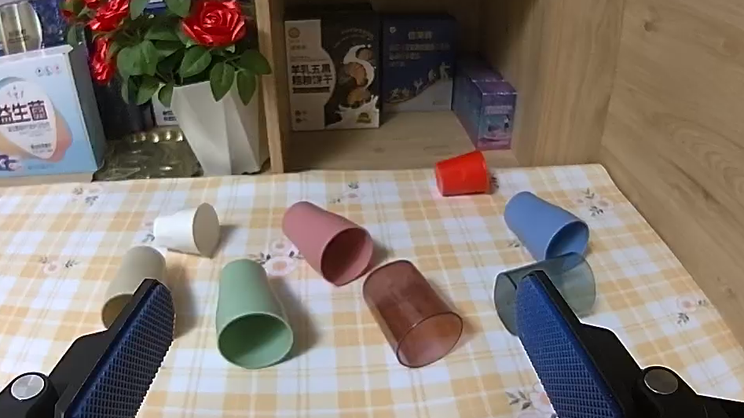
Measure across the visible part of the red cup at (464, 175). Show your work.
True span ≈ 7.6 cm
Opposite edges: (436, 181), (489, 170)
Apparent span = sqrt((489 - 436)^2 + (181 - 170)^2) = 54 px
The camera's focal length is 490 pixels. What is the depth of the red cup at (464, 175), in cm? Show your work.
Depth = focal length * true span / apparent span = 490 * 7.6 / 54 = 69.0 cm
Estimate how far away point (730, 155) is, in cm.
43.3
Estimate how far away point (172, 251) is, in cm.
59.3
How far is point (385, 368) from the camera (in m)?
0.43
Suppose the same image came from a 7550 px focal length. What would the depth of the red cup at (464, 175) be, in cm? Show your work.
Depth = focal length * true span / apparent span = 7550 * 7.6 / 54 = 1062.6 cm
